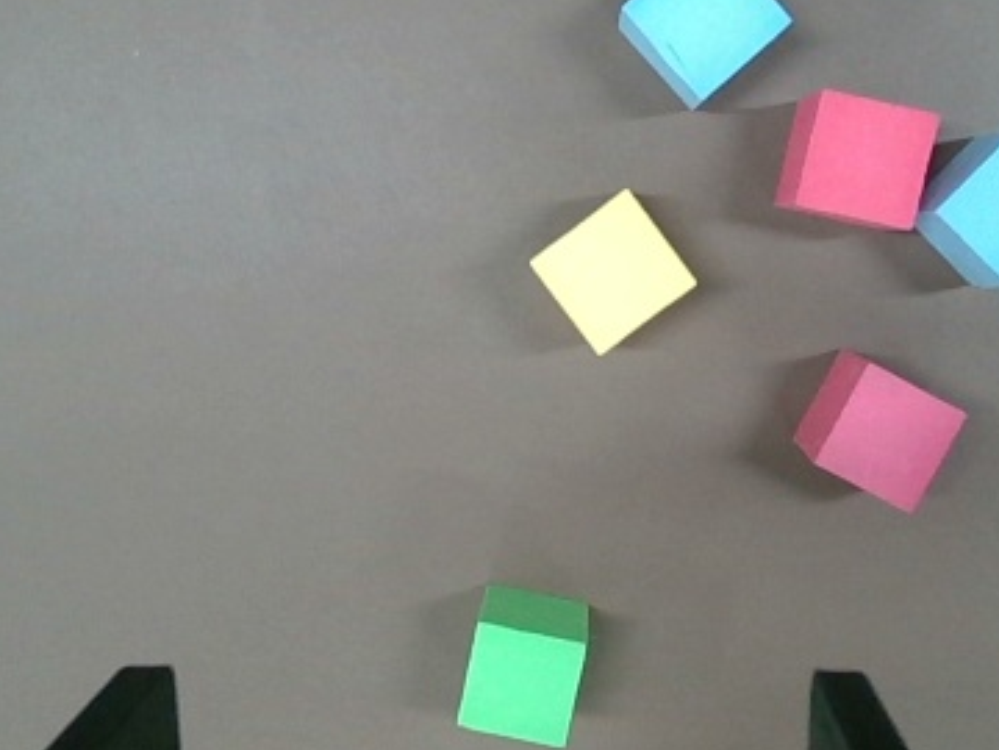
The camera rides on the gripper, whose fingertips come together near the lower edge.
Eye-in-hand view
Query: How distant is the blue block located at (703, 18) from the gripper fingertips in inches? Digits only.
Result: 17.2
Query: How distant is the red block located at (858, 154) from the gripper fingertips in inches? Digits only.
Result: 17.1
Query: How distant is the yellow block located at (611, 273) from the gripper fingertips in inches? Digits only.
Result: 15.5
Query: How distant is the green block located at (531, 643) from the gripper fingertips in inches? Digits only.
Result: 16.4
Query: How distant is the red foam cube located at (875, 431) from the gripper fingertips in inches? Digits only.
Result: 16.7
